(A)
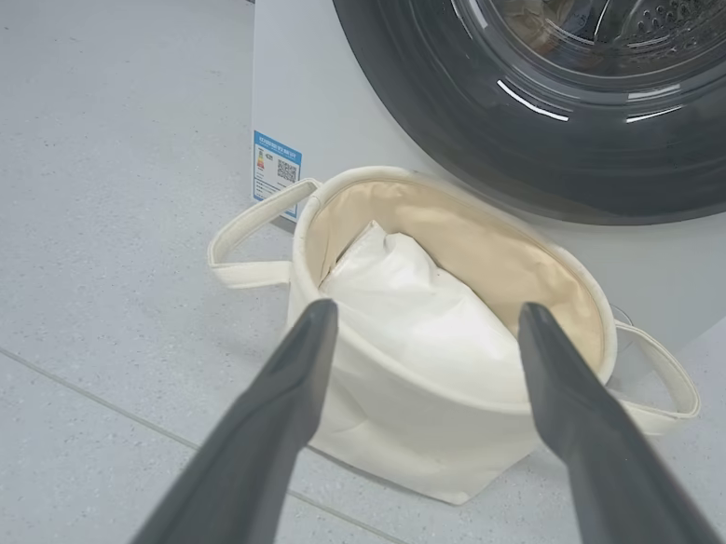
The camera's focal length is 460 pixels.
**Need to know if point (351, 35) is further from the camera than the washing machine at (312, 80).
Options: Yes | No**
No

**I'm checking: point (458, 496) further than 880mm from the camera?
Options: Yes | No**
No

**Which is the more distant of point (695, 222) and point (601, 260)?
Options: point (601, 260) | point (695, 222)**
point (601, 260)

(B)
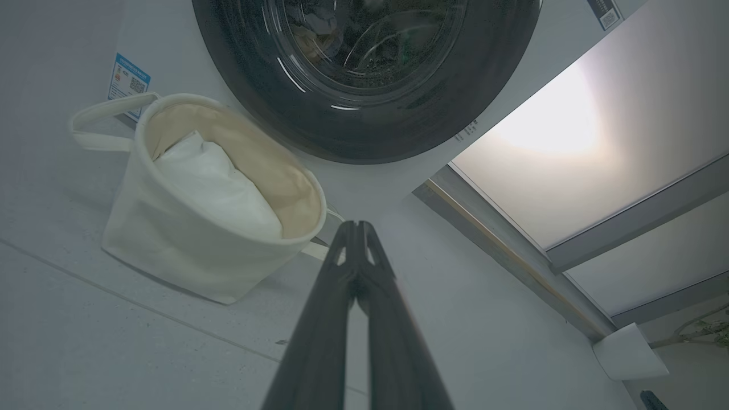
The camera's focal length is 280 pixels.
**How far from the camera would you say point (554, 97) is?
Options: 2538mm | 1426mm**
1426mm

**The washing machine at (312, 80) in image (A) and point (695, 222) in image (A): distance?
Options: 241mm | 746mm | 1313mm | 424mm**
424mm

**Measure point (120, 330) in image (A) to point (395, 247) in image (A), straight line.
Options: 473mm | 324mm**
324mm

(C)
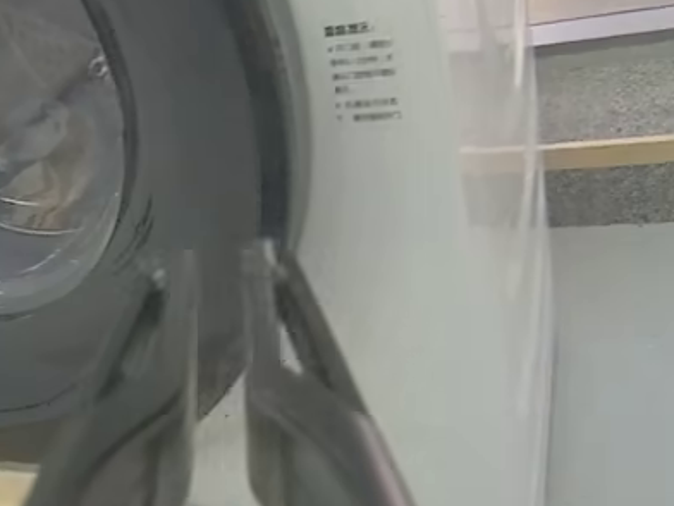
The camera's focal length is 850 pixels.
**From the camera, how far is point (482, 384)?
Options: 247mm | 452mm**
452mm

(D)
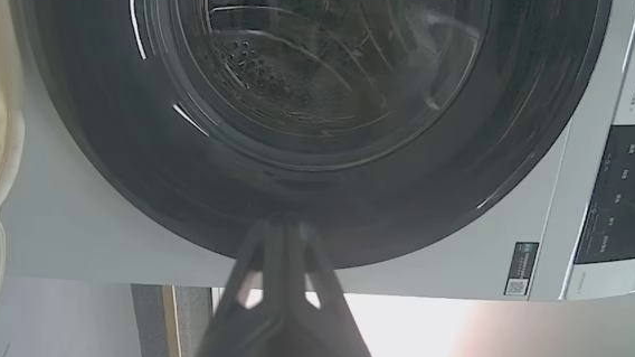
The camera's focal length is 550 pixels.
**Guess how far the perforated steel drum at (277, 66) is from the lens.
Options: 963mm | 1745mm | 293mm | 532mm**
532mm

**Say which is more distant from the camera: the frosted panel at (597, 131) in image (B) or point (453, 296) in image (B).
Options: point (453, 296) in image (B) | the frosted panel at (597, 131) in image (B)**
the frosted panel at (597, 131) in image (B)

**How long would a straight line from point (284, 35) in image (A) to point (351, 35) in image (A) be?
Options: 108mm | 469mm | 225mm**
108mm

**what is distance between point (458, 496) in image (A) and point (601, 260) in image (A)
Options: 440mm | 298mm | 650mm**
298mm

